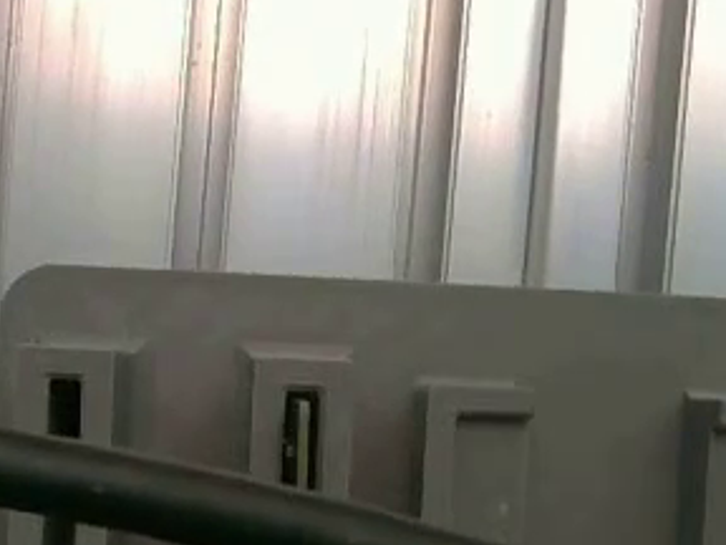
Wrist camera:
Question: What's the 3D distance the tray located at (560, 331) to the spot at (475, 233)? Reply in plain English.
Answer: The direct distance between the tray located at (560, 331) and the spot at (475, 233) works out to 2.3 cm.

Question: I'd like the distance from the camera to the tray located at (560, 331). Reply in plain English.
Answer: Relative to the camera, the tray located at (560, 331) sits at a depth of 17.8 cm.

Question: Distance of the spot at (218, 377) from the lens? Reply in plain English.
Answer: Measured from the camera, the spot at (218, 377) is 17.0 cm away.

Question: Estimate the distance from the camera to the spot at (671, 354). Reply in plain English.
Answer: The estimated depth of the spot at (671, 354) from the camera is 18.0 cm.

